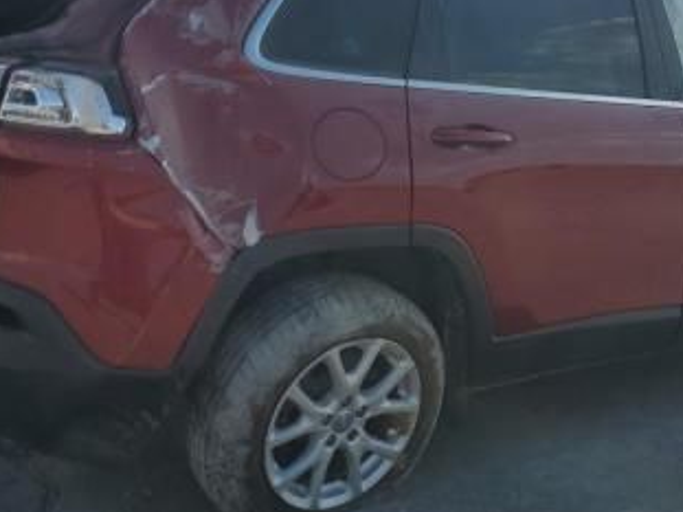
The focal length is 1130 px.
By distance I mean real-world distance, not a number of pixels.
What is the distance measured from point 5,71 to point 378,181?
1030mm

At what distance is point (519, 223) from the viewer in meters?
3.47

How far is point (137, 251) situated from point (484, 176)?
1.08 metres

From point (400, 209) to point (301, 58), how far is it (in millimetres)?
515

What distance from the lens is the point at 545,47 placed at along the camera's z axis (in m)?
3.57

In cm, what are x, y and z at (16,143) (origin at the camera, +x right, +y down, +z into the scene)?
(-81, -28, 287)

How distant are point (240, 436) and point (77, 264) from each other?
0.65m

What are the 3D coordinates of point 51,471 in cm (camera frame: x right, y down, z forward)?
(-92, 69, 372)

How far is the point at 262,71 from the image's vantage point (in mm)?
3029

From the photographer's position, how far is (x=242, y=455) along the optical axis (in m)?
3.16

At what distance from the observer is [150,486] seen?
3.62 meters

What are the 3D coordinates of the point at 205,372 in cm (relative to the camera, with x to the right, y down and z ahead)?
(-37, 32, 315)

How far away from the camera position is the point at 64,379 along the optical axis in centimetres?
293

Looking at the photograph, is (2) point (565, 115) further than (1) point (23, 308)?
Yes

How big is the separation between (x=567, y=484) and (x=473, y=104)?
1.31m

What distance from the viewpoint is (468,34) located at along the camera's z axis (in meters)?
3.42

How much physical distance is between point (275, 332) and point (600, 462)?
55.8 inches

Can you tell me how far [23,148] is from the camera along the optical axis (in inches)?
112

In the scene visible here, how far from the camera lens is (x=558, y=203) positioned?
3.53m

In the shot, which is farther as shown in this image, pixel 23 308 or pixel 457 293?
pixel 457 293
